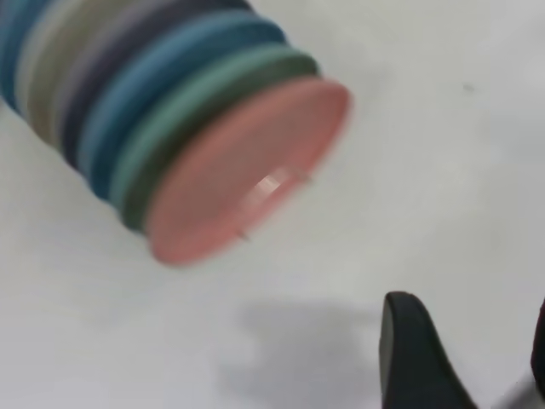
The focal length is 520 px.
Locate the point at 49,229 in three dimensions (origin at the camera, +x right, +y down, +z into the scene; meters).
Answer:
(-0.229, 0.019, 0.527)

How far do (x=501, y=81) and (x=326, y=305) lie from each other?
0.278m

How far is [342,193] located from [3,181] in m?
0.346

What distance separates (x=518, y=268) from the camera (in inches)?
19.20

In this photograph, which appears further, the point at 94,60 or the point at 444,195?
the point at 444,195

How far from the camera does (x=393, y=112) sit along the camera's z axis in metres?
0.521

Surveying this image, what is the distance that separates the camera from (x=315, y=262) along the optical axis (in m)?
0.503

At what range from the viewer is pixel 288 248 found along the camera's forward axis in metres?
0.507

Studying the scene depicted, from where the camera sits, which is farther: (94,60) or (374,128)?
(374,128)

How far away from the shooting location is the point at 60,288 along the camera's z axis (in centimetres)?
51.6

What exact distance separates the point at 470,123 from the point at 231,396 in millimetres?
348

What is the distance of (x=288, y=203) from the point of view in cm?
51.4

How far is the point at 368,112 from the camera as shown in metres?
0.523

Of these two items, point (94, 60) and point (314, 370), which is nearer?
point (94, 60)

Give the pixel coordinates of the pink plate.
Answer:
[248,169]

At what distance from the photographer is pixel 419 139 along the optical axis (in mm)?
514

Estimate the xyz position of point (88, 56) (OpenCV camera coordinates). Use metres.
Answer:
(-0.124, -0.101, 0.344)

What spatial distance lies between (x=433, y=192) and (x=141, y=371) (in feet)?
1.068
